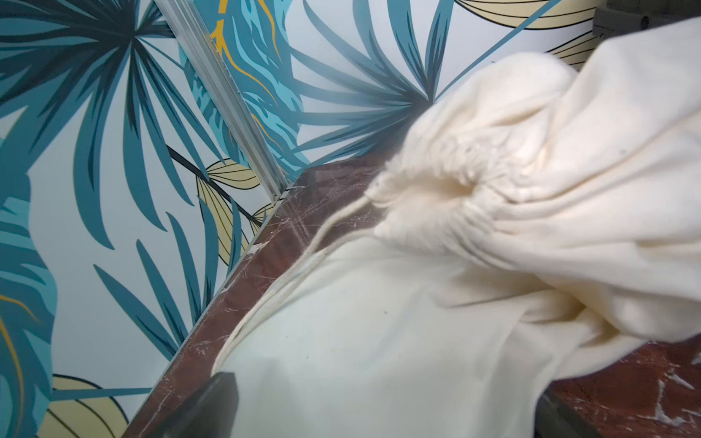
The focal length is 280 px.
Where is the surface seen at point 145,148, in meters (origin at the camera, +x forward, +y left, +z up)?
(0.371, 0.252, 0.081)

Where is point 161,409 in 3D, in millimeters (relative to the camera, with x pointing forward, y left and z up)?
(247, 157, -149)

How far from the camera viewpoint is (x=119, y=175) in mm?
339

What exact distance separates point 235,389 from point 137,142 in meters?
0.369

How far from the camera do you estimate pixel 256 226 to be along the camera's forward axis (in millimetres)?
531

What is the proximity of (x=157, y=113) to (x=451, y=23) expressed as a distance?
0.404 metres

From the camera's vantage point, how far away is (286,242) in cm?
37.8

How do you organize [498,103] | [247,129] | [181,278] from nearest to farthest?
[498,103] < [181,278] < [247,129]

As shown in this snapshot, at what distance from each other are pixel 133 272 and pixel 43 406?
122mm

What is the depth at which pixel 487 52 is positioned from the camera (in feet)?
1.238

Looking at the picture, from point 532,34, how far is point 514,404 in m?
0.432

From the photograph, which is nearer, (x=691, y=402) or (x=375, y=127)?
(x=691, y=402)

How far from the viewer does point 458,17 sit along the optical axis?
366mm

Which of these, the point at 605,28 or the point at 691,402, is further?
the point at 605,28

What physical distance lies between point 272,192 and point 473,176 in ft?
1.736

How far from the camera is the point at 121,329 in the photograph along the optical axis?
31.7cm

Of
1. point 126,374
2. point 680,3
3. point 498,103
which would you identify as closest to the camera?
point 498,103

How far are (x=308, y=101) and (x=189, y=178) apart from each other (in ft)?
0.693

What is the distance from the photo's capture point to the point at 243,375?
18.3cm

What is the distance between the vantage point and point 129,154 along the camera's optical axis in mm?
352

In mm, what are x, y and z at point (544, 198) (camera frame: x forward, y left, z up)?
(66, -47, 5)

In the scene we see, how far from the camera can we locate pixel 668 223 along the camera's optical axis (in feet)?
0.205

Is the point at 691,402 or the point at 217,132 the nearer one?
the point at 691,402
